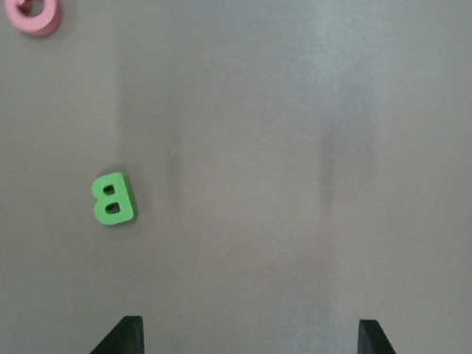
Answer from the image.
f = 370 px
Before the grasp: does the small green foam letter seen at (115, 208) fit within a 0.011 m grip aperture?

no

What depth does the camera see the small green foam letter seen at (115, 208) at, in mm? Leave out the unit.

237

